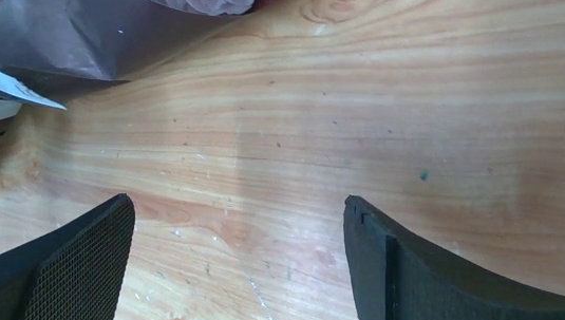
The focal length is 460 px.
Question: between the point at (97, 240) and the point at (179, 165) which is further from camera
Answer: Measured from the camera, the farther of the point at (97, 240) and the point at (179, 165) is the point at (179, 165).

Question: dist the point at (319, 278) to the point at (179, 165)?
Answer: Going straight from the point at (319, 278) to the point at (179, 165) covers 9.7 cm.

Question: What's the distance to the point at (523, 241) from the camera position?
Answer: The point at (523, 241) has a depth from the camera of 13.6 cm.

